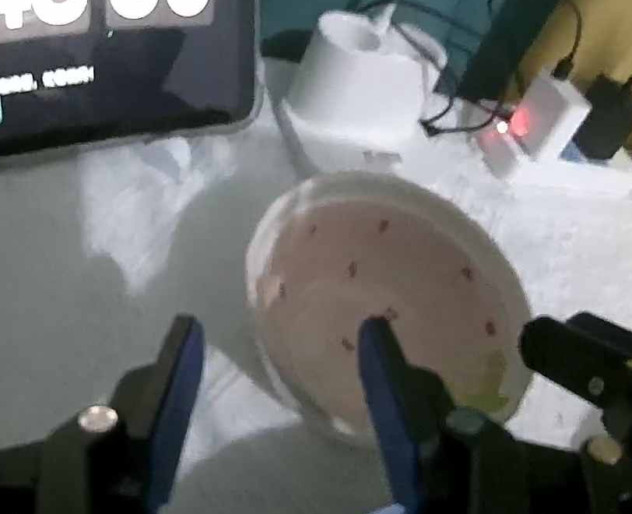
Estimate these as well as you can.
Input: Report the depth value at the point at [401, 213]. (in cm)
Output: about 21.8cm
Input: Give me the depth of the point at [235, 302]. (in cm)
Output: about 21.3cm
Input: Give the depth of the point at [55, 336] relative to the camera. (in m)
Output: about 0.173m
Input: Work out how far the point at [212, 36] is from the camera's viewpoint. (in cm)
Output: about 23.0cm
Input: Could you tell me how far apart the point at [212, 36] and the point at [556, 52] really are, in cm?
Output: about 28.3cm
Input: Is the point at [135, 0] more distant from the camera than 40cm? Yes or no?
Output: no
